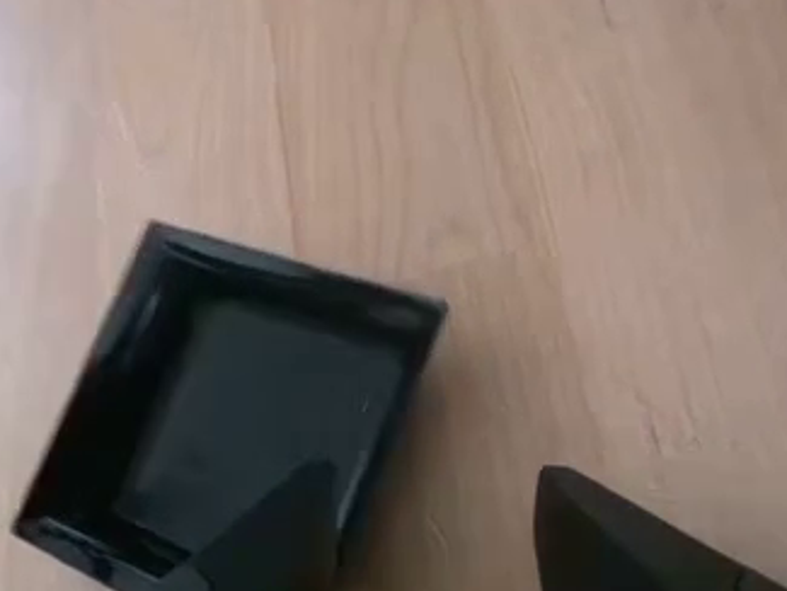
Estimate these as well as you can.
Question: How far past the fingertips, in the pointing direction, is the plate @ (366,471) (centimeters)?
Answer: 1.6cm.

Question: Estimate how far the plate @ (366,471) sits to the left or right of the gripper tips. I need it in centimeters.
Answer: 1.0cm to the left.

